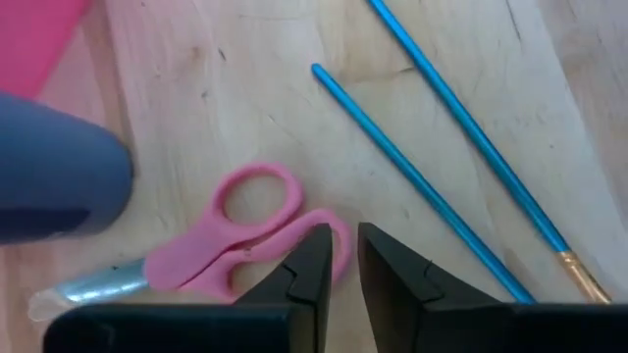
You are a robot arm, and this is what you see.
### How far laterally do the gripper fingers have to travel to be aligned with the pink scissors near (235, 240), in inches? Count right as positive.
-1.6

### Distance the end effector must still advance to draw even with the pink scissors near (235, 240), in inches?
0.4

